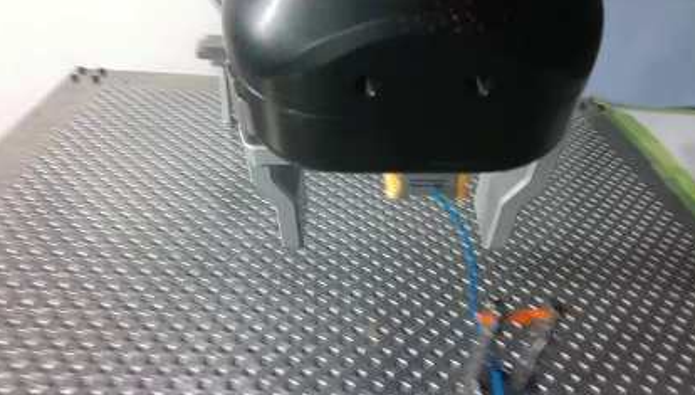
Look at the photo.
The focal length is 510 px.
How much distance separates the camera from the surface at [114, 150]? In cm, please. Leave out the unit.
60.5
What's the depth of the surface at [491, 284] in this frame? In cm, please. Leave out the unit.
45.4
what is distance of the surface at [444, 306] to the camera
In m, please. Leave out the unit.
0.429
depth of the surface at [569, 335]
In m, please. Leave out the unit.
0.411
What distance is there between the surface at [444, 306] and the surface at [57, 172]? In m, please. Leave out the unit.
0.432
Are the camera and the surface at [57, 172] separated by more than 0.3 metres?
Yes
